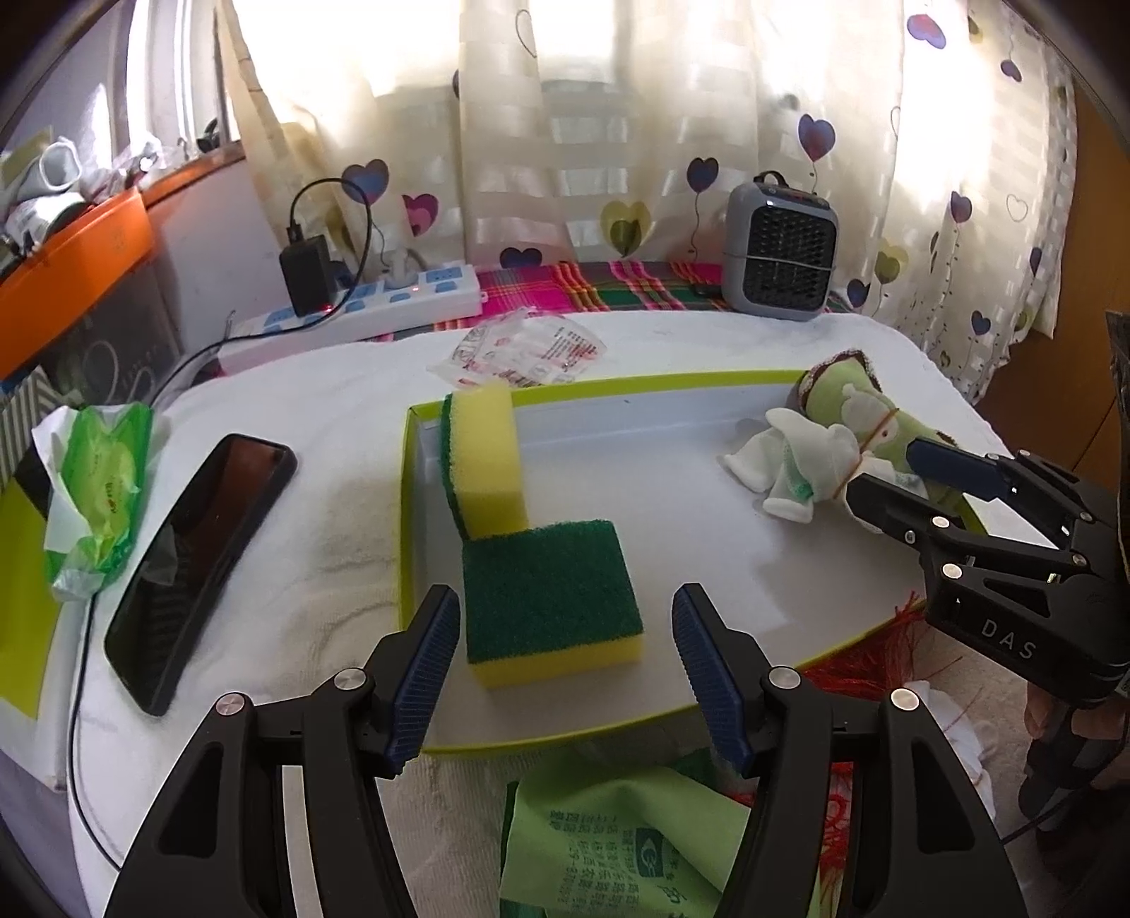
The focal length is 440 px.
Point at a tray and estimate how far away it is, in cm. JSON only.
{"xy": [707, 537], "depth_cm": 18.6}
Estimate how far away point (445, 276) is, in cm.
36.4
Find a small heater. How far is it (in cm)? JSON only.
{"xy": [780, 248], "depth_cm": 31.9}
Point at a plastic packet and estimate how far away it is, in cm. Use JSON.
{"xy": [523, 349], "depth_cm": 27.2}
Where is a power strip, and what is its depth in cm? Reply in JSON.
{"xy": [368, 304], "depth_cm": 32.9}
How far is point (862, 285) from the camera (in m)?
0.45
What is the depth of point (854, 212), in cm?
38.8
